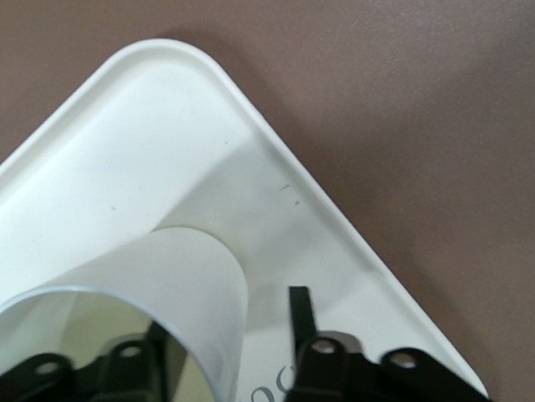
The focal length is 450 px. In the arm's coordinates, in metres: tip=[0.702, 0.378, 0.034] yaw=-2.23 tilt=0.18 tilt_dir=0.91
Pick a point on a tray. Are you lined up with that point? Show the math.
Tray: pixel (124, 144)
Spot straight below the gripper: (237, 310)
Error right in the image ≈ -0.055 m
Error up in the image ≈ 0.056 m
Image right, in the arm's axes = (cos(yaw), sin(yaw)) = (cos(-2.23), sin(-2.23)) = (-0.612, -0.790)
Image up, in the arm's axes = (-sin(yaw), cos(yaw)) = (0.790, -0.612)
Move = error right × image right + error up × image up = -0.055 × (-0.612, -0.790) + 0.056 × (0.790, -0.612) = (0.078, 0.009) m
Goal = tip + move = (0.702, 0.378) + (0.078, 0.009) = (0.780, 0.387) m
Distance to move = √(0.078² + 0.009²) = 0.079 m
Lined up (within 0.02 m)? 0.079 ≥ 0.02, so no
